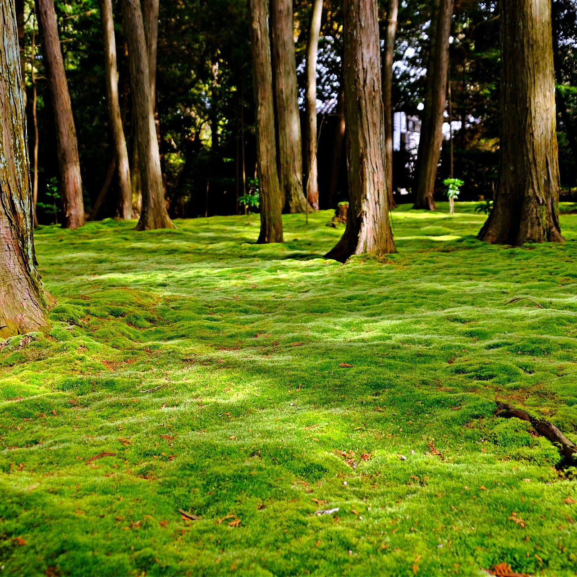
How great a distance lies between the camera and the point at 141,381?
13.7 ft

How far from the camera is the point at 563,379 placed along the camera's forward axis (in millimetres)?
3652

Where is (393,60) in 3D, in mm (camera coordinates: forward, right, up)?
(23828, 5069, 10973)

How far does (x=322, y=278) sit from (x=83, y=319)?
420cm

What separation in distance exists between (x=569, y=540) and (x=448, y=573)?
1.82 ft

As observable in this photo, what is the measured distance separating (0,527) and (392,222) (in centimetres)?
1440

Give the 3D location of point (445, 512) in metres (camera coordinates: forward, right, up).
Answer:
(2.29, 0.73, -1.03)

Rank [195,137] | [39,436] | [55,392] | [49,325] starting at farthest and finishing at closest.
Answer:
[195,137]
[49,325]
[55,392]
[39,436]

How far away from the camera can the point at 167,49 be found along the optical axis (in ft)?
74.9

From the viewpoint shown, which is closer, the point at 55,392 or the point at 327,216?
the point at 55,392

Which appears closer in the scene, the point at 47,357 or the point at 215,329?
the point at 47,357

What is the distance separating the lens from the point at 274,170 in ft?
38.8

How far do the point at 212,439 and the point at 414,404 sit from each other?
1457mm

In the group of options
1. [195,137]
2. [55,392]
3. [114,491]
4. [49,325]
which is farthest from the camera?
[195,137]

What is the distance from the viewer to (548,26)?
369 inches

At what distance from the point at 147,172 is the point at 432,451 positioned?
47.3 ft

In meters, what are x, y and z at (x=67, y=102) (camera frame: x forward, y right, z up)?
(15.95, -7.11, 6.01)

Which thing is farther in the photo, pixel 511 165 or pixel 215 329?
pixel 511 165

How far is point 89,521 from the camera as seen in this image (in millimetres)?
2076

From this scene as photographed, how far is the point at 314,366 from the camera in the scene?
14.5 ft

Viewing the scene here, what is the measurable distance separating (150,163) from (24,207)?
37.4 ft

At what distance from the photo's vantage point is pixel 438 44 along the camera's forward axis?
1698cm

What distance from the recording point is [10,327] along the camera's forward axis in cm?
466
